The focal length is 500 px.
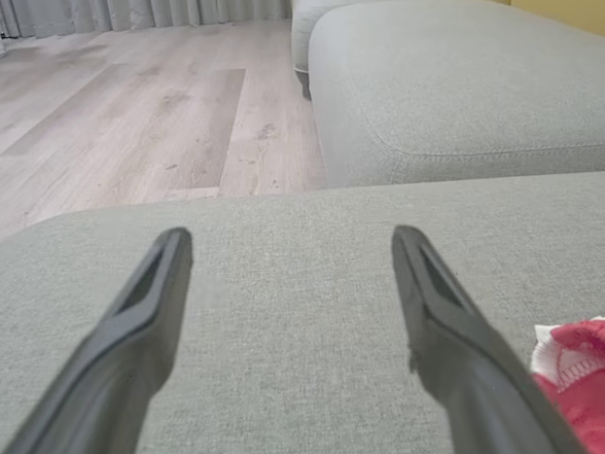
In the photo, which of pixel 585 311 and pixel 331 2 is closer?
pixel 585 311

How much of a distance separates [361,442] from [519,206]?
23.9 centimetres

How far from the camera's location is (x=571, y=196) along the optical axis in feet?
1.285

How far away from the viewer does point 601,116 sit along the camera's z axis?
1.981 feet

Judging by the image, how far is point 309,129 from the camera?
1.592 metres

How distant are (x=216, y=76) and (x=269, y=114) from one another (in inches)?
24.35

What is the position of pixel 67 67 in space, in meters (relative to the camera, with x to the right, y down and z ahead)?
(-1.211, -0.823, 2.515)

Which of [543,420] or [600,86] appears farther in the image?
[600,86]

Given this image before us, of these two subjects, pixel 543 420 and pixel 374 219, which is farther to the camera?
pixel 374 219

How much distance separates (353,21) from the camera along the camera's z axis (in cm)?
124.0

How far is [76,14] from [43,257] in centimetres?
362.6

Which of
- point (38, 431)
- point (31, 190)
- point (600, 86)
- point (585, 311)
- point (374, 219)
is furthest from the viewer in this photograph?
point (31, 190)

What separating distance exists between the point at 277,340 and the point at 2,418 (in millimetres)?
140

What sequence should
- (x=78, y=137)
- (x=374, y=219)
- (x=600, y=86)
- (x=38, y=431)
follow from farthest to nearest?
(x=78, y=137), (x=600, y=86), (x=374, y=219), (x=38, y=431)

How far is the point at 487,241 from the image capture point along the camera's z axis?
33.7 cm

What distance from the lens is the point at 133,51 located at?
274.2cm

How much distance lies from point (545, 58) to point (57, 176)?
4.041 ft

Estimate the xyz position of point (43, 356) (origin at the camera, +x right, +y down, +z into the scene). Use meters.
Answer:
(-0.144, 0.072, 0.278)

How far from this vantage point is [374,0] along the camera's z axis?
164.5cm

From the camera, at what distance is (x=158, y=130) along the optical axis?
1.665 metres

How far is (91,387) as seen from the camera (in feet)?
0.221

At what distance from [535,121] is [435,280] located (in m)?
0.595

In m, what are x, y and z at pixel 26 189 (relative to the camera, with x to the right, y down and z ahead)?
(-0.743, -0.100, 1.323)
